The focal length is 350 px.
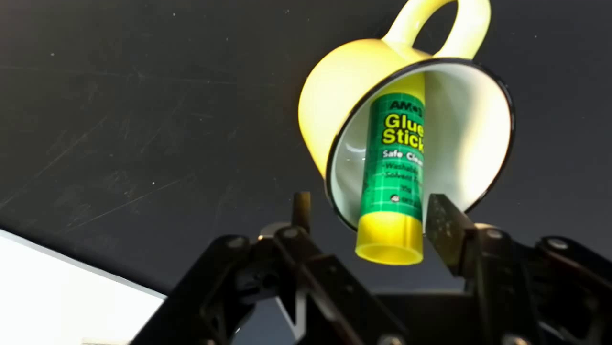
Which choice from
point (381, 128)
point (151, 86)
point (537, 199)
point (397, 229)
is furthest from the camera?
point (537, 199)

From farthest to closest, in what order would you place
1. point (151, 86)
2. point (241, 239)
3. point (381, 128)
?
point (151, 86), point (381, 128), point (241, 239)

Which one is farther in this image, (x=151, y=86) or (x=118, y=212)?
(x=118, y=212)

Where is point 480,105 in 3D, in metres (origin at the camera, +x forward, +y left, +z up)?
(0.164, -0.081, 0.032)

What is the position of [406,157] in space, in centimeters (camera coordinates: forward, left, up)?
(16.2, -4.5, 0.8)

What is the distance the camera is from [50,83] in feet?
0.608

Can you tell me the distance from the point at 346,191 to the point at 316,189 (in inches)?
3.47

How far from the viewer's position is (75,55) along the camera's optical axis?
18.2cm

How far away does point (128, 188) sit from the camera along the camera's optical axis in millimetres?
224

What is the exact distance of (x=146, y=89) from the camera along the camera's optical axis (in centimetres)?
19.8

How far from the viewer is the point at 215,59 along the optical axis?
0.652 ft

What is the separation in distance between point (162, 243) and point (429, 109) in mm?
198

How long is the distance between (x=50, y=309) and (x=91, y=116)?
0.151 m

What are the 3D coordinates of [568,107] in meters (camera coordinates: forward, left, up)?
(0.278, -0.207, 0.053)

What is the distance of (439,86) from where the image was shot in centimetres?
18.1

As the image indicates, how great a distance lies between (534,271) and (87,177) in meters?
0.232

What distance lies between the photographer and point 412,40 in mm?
203

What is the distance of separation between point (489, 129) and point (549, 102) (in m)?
0.149

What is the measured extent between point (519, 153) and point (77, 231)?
0.336 metres

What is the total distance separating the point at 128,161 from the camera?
8.48 inches

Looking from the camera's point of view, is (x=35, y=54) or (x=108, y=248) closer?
(x=35, y=54)

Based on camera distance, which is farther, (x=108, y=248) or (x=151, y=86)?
(x=108, y=248)

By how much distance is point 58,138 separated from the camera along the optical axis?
19.9 cm
